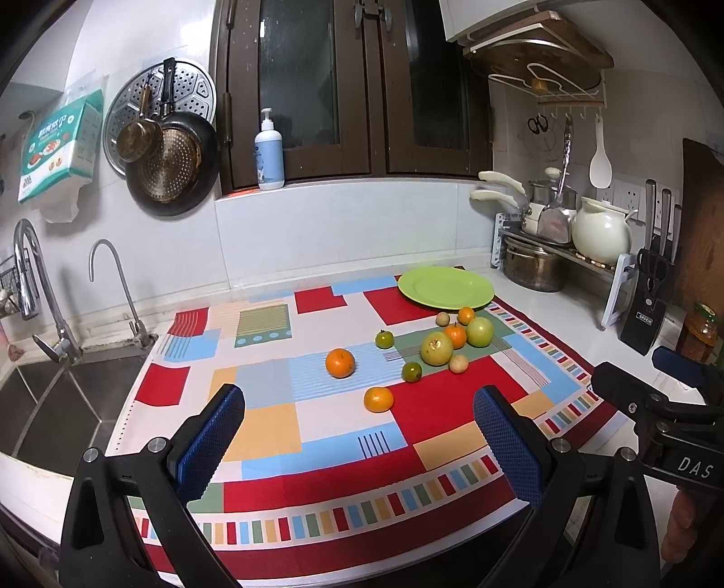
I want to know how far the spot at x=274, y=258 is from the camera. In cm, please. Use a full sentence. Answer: From the viewpoint of this photo, the spot at x=274, y=258 is 60.6 cm away.
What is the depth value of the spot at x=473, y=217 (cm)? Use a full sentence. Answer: The image puts the spot at x=473, y=217 at a depth of 70.3 cm.
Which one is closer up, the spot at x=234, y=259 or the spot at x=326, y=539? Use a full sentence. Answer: Between the spot at x=234, y=259 and the spot at x=326, y=539, the one closer to the camera is the spot at x=326, y=539.
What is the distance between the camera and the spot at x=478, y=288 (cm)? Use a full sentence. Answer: The distance from the camera to the spot at x=478, y=288 comes out to 60.7 cm.
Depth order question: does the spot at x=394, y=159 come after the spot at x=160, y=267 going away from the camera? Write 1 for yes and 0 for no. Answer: 1
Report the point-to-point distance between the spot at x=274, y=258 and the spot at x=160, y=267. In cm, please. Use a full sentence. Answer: The spot at x=274, y=258 and the spot at x=160, y=267 are 28.4 cm apart.
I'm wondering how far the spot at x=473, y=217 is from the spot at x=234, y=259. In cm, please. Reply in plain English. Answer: Straight-line distance, the spot at x=234, y=259 to the spot at x=473, y=217: 63.1 cm.
